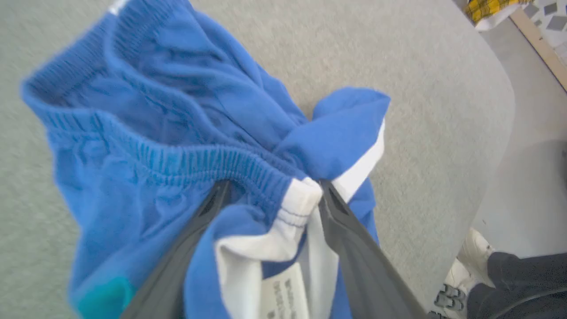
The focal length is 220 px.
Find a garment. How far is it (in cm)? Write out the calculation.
Pixel: (170, 118)
Endpoints: (53, 159), (379, 158)
Size in the image = sqrt((379 - 53)^2 + (159 - 158)^2) = 326 px
True size: about 16.5 cm
Depth = focal length * true size / size in the image = 220 * 16.5 / 326 = 11.1 cm
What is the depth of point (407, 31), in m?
0.272
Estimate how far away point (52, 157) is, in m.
0.103
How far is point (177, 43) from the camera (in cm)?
11.3
